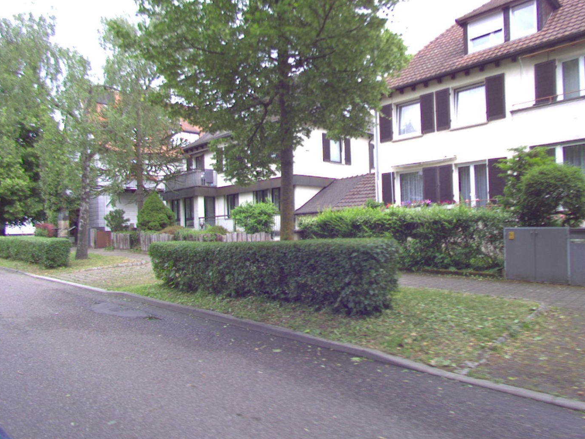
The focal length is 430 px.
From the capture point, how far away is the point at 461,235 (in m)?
10.2

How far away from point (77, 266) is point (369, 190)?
1236cm

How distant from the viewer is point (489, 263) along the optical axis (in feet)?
37.9

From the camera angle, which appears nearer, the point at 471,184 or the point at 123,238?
the point at 471,184

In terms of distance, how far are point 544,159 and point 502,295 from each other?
3953 millimetres

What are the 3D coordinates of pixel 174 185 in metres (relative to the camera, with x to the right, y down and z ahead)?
(-6.94, -1.99, 26.06)

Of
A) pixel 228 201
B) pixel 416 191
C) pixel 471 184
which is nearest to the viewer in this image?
pixel 471 184

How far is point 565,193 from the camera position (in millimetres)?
8131

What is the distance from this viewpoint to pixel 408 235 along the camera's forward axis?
443 inches

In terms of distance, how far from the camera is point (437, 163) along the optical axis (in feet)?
51.8

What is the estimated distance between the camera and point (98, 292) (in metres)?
10.4

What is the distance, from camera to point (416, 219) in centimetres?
1070

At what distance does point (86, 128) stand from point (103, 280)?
597cm

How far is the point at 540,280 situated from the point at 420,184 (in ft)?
29.3

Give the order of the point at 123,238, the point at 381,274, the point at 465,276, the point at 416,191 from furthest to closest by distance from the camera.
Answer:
the point at 123,238 > the point at 416,191 > the point at 465,276 > the point at 381,274

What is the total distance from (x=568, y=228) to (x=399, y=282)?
601 centimetres

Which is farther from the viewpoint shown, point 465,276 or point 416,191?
point 416,191

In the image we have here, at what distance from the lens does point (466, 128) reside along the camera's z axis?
14878 mm

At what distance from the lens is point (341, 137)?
9.89 m

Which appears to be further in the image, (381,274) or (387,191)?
(387,191)

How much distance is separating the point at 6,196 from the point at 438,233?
2418 centimetres

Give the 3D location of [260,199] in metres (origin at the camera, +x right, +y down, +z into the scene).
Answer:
(-1.78, -1.15, 24.97)

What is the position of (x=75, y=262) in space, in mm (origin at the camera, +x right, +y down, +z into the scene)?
(-8175, 1602, 16980)
